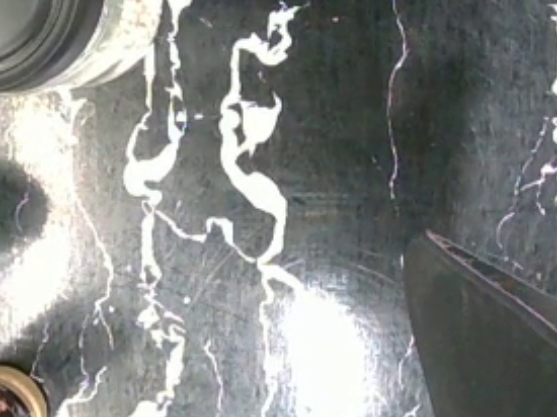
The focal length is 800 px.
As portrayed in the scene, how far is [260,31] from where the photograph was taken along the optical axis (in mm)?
302

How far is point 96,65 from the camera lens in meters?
0.246

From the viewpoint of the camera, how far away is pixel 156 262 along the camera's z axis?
1.053 feet

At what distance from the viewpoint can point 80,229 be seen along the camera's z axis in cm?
32.0

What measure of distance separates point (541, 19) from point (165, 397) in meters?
0.208

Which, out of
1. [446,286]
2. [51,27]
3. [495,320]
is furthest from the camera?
[51,27]

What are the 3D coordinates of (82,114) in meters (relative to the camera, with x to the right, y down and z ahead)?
(-0.079, -0.038, 0.311)

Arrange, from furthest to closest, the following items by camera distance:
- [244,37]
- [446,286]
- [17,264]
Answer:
1. [17,264]
2. [244,37]
3. [446,286]

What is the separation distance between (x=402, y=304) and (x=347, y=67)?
0.094 meters

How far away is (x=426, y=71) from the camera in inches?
11.90

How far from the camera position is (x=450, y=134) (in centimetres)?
30.6

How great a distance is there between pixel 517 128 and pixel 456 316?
19.4 centimetres

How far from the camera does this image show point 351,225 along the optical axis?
1.031 feet

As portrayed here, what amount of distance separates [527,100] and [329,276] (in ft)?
0.326

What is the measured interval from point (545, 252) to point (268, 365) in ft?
0.378

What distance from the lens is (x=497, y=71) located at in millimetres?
301

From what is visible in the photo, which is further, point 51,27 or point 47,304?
point 47,304

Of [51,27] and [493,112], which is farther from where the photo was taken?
[493,112]

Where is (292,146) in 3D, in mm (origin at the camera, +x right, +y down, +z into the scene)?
(5, -24, 310)

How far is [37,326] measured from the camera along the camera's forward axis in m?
0.329

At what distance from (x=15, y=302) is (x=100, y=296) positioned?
0.037 m

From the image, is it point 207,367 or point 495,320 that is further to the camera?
point 207,367

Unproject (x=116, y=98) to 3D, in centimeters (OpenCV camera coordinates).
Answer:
(-6.5, -4.4, 30.9)
